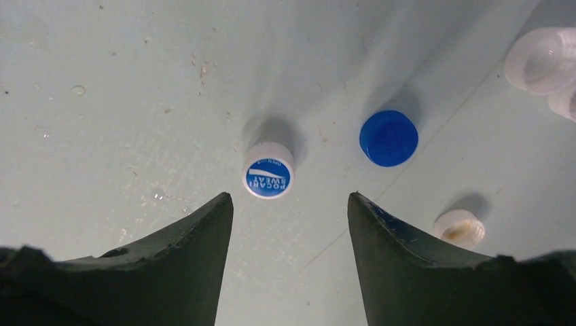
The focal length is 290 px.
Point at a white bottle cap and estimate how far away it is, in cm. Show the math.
Pixel: (269, 164)
Edge pixels: (268, 142), (268, 198)
Span in pixels = 198 - 142 = 56 px
Real span ~ 3.2 cm
Distance from the camera = focal length * real span / span in pixels = 290 * 3.2 / 56 = 16.6 cm
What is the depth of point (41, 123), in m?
0.155
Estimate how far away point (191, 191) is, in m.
0.181
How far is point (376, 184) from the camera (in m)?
0.185
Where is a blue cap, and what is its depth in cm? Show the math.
Pixel: (388, 132)
Edge pixels: (369, 118), (408, 157)
Span in pixels = sqrt((408 - 369)**2 + (157 - 118)**2) = 55 px
Real span ~ 3.1 cm
Distance from the camera = focal length * real span / span in pixels = 290 * 3.1 / 55 = 16.3 cm
